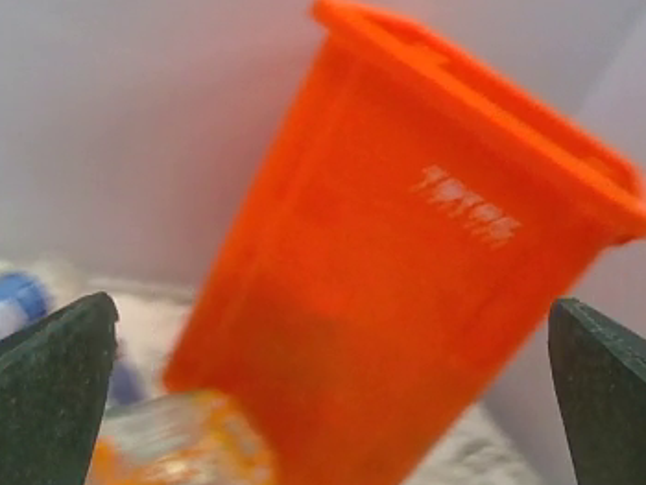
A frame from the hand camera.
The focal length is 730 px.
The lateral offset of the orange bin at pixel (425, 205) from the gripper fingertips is 5.1 cm to the right.
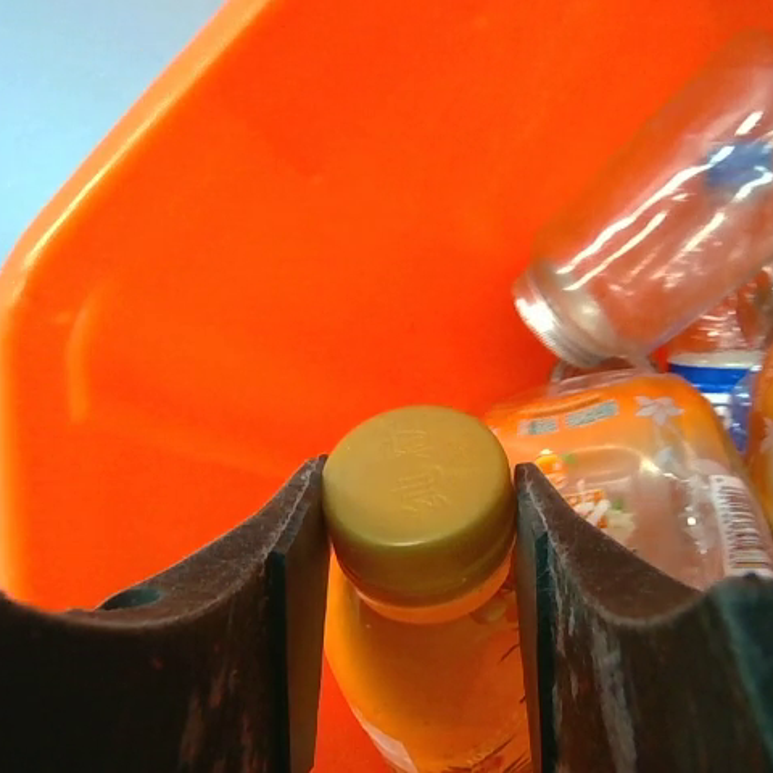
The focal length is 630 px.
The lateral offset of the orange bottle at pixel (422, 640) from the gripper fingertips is 0.2 cm to the left.
